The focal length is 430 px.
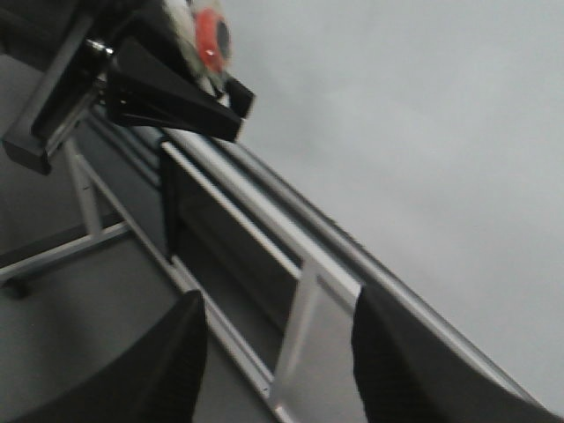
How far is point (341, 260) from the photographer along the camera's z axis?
411mm

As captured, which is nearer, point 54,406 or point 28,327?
point 54,406

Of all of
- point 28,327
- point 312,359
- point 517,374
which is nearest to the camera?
point 517,374

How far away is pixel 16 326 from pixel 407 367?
1.317 metres

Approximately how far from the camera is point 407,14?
0.255 m

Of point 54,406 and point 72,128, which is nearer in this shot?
point 54,406

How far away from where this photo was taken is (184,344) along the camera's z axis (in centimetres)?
9.0

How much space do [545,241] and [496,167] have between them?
0.050 meters

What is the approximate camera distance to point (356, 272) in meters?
0.400

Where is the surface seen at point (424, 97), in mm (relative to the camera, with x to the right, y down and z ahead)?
(86, -65, 269)

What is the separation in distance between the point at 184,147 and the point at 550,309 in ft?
1.392

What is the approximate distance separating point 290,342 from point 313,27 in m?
0.381

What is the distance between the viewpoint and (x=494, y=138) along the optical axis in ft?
0.807

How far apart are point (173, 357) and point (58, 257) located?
132.8 cm

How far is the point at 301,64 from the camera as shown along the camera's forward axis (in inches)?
13.37

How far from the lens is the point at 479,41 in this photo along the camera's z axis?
0.759 ft

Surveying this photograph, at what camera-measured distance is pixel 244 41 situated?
1.254 ft

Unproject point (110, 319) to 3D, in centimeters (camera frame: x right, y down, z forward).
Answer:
(-47.2, 31.6, 117.4)

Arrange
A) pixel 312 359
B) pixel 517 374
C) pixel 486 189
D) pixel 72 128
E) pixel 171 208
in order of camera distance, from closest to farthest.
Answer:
pixel 72 128 → pixel 486 189 → pixel 517 374 → pixel 312 359 → pixel 171 208

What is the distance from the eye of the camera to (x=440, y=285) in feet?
1.055

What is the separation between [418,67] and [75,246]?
1.211 m

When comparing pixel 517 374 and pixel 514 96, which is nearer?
pixel 514 96

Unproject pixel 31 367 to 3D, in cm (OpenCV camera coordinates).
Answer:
(-62.4, 40.5, 106.9)
